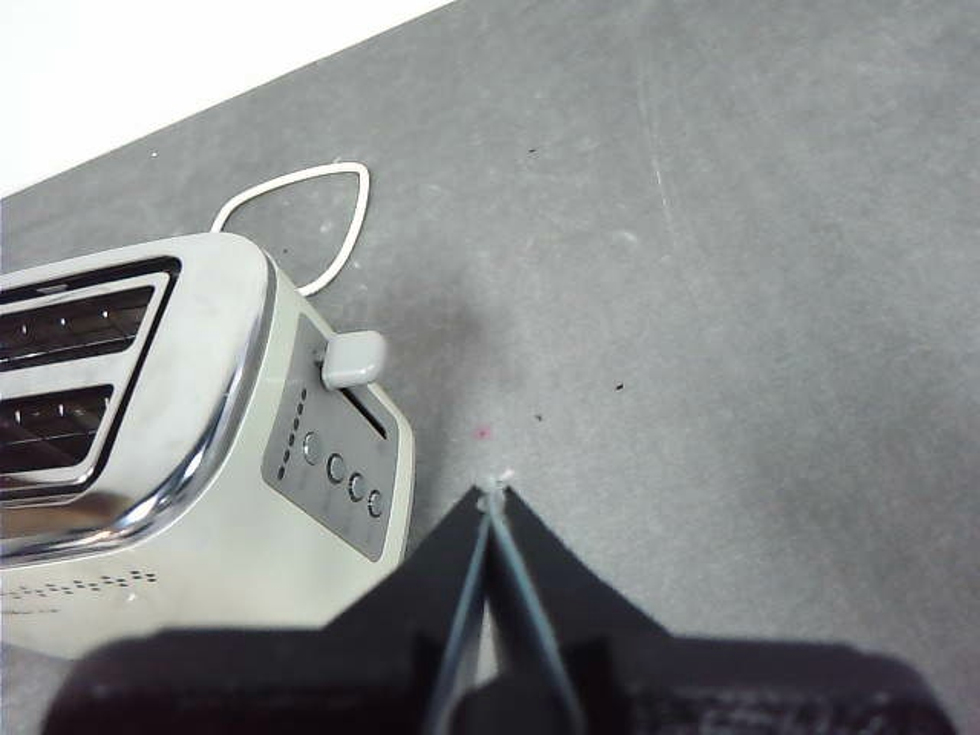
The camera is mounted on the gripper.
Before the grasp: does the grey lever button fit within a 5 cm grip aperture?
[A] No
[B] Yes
B
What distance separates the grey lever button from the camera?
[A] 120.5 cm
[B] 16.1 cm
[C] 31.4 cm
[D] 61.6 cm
C
